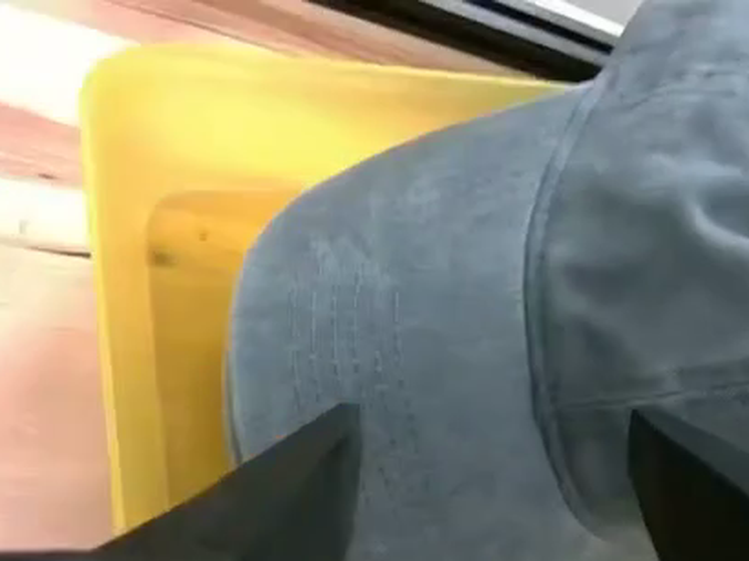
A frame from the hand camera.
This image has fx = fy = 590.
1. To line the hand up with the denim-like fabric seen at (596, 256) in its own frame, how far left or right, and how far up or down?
It's 18 mm right and 30 mm up in the gripper's frame.
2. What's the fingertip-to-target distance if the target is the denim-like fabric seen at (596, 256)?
That's about 39 mm.
